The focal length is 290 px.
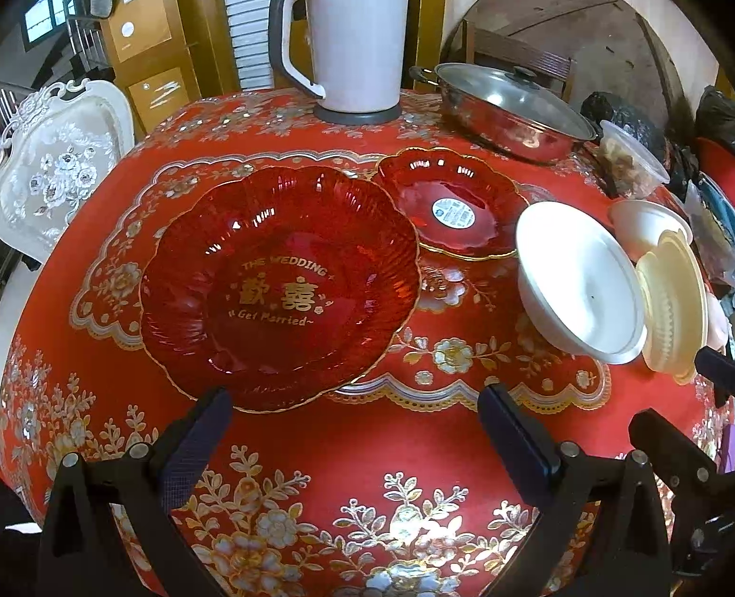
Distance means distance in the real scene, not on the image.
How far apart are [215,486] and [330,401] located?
10.2 centimetres

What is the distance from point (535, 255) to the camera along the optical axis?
21.0cm

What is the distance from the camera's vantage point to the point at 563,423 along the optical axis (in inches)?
6.86

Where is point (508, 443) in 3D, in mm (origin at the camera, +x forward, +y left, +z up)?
(80, -47, -47)

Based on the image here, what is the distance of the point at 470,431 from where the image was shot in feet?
0.572

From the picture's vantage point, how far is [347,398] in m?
0.185

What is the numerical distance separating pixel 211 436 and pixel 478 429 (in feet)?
0.540

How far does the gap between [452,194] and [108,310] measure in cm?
37.9

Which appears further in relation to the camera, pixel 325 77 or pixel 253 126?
pixel 253 126

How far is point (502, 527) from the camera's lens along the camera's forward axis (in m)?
0.137

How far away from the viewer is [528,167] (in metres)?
0.340

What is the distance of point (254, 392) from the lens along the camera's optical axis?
6.16 inches

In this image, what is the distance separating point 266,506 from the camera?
5.65 inches

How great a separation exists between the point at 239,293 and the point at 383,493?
0.598 feet

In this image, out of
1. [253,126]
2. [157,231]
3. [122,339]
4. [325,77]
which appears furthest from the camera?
[253,126]

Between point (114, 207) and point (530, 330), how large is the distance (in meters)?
0.526

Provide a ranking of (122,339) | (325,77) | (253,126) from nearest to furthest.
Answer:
(122,339)
(325,77)
(253,126)

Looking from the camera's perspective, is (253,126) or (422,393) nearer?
(422,393)

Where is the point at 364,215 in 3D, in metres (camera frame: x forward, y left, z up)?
(0.228, 0.002, 0.066)

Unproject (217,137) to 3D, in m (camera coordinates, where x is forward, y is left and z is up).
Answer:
(0.362, 0.231, 0.254)

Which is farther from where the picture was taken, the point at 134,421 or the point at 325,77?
the point at 325,77

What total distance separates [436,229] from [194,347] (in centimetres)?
22.6

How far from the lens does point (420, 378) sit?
0.633ft
